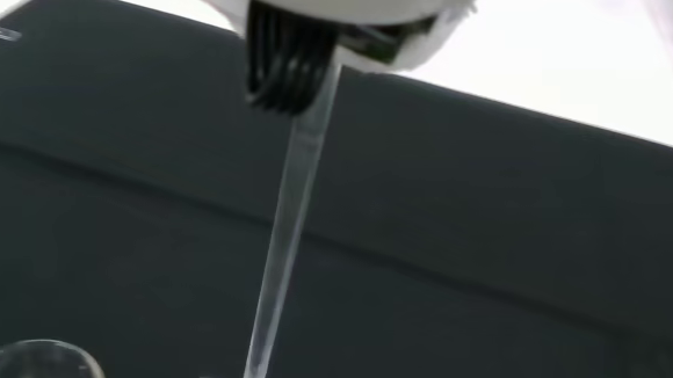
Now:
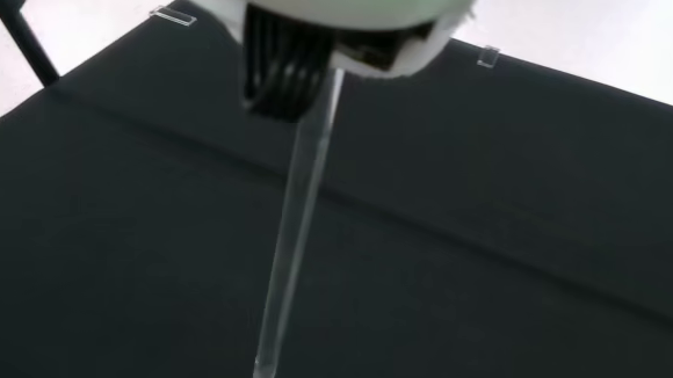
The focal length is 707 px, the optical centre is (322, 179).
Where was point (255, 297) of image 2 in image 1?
[60, 284]
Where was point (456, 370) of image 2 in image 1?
[247, 332]
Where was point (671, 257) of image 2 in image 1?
[455, 225]
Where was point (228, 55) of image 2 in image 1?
[55, 67]
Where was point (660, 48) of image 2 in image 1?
[474, 49]
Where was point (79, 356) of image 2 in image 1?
out of view
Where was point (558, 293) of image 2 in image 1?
[350, 261]
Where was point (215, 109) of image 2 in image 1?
[37, 117]
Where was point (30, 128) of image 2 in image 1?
out of view
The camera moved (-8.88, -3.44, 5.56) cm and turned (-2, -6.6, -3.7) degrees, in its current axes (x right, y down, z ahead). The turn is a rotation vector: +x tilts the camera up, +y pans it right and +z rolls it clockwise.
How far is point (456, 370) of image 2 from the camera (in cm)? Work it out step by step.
In image 1: (247, 332)
Lens distortion: small
With the camera's turn undone = (247, 332) rotated by (2, 6.6, 3.7) degrees = (320, 303)
Parallax in x = 320 - 456 = -136 px
Pixels from centre = 320 - 322 = -2 px
Depth = (focal length × move right - pixels from centre × move ahead) / parallax = (707 × (-8.88) - (-2) × 5.56) / (-136) = (-6278.16 - (-11.12)) / (-136) = -6267.04 / (-136) = 46.1 cm
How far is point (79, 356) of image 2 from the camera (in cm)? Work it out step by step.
In image 1: out of view, so can't triangulate
Depth by eye ≈ 43.8 cm
